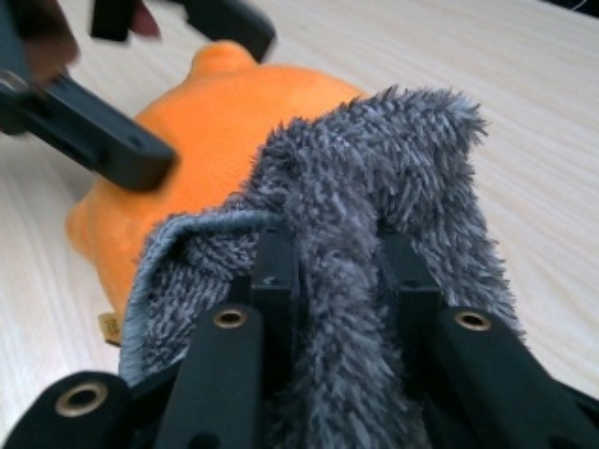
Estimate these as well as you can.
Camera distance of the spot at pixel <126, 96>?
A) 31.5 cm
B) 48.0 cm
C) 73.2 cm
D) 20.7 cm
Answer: A) 31.5 cm
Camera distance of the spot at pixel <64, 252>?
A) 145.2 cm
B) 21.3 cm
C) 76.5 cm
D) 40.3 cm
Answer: B) 21.3 cm
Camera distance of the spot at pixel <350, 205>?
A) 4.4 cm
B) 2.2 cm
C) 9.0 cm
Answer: C) 9.0 cm
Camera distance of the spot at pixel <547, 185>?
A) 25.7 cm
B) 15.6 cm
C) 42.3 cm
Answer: A) 25.7 cm
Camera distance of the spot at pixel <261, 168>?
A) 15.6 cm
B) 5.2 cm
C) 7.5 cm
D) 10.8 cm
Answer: D) 10.8 cm
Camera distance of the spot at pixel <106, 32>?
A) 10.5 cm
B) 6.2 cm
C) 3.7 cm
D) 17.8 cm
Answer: D) 17.8 cm
